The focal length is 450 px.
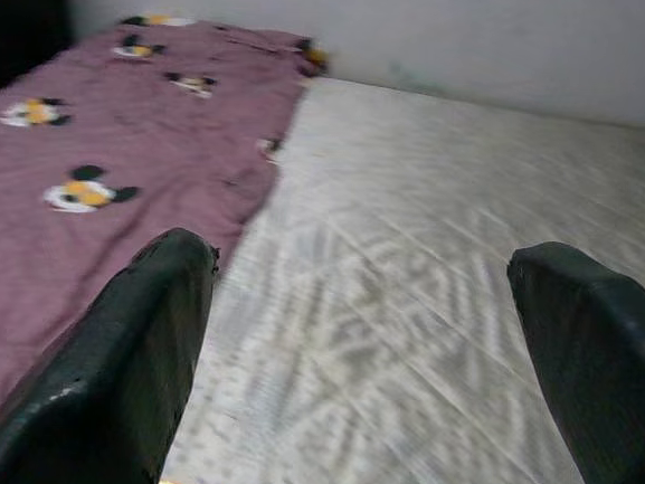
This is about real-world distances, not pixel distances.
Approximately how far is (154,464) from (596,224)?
37.38 inches

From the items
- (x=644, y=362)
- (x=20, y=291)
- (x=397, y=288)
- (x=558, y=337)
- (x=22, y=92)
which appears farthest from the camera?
(x=22, y=92)

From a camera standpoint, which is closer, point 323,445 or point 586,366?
point 586,366

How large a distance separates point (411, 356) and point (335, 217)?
0.287 metres

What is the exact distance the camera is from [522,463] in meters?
0.459

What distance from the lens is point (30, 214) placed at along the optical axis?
25.54 inches

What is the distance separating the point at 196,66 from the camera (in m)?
1.123

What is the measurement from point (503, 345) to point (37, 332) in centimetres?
53.8

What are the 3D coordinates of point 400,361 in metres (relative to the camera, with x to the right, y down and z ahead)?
(0.093, 0.142, 0.543)

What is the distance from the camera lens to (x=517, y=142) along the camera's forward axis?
109.7cm

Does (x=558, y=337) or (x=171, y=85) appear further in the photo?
(x=171, y=85)

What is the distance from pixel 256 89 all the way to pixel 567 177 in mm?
732

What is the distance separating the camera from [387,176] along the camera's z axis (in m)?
0.891

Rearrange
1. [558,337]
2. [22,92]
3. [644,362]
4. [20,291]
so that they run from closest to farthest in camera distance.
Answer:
[644,362] → [558,337] → [20,291] → [22,92]

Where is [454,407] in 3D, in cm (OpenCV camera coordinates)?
(14.4, 18.1, 50.1)

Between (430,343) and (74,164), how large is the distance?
0.634m

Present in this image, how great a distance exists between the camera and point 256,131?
919 mm

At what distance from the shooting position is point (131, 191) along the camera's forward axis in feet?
2.356

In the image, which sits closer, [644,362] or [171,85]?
[644,362]

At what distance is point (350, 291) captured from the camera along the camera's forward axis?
626 millimetres

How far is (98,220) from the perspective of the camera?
654mm

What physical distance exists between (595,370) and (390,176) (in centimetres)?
83.9

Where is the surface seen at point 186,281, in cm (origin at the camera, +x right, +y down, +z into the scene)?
(-2.4, 0.7, 8.2)
